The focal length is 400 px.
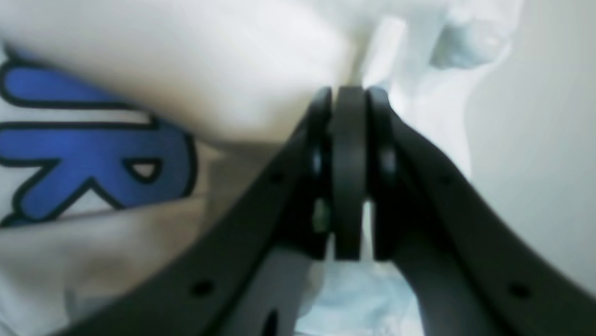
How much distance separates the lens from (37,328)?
206 mm

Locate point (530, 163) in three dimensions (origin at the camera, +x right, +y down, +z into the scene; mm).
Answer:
(124, -2, 197)

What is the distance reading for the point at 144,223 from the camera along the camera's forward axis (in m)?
0.195

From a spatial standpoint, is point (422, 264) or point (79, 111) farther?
point (79, 111)

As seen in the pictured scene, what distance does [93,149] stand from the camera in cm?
18.8

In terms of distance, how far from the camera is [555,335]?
4.7 cm

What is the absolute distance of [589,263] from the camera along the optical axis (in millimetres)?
214

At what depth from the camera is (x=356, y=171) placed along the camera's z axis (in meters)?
0.088

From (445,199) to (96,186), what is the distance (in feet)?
0.542

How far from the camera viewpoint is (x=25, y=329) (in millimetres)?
206

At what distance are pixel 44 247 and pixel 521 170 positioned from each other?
0.231 metres

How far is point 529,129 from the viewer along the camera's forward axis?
0.192 meters

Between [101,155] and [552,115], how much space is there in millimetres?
218

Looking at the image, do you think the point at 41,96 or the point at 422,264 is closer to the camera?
the point at 422,264

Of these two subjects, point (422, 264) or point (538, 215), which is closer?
point (422, 264)

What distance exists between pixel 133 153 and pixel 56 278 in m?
0.067

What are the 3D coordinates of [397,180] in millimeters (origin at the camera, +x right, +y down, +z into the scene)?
(23, 3, 89)

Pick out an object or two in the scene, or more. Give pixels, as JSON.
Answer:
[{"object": "shirt", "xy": [111, 9]}]
